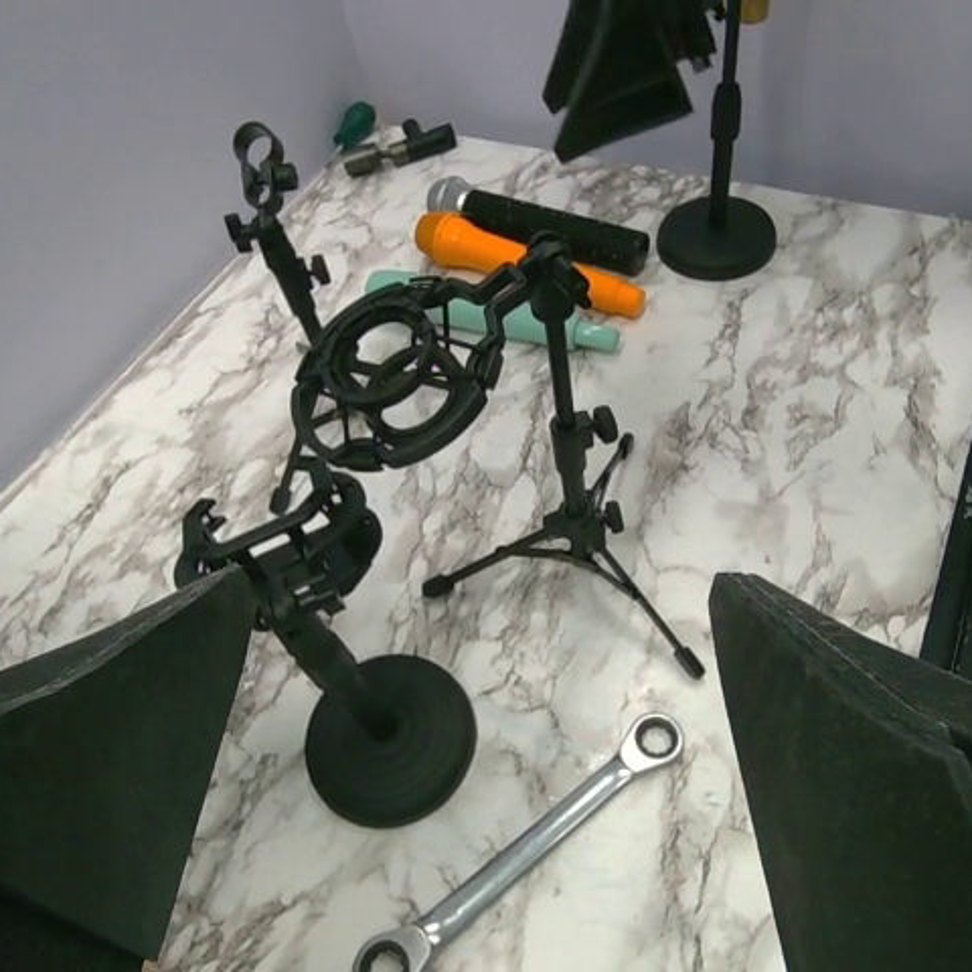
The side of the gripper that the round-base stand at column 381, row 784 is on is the left.
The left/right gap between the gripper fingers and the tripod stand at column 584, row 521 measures 4.8 cm right.
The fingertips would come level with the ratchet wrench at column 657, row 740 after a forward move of 11.6 cm.
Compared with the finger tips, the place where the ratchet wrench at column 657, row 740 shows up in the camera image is lower.
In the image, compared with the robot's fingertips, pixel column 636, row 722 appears lower.
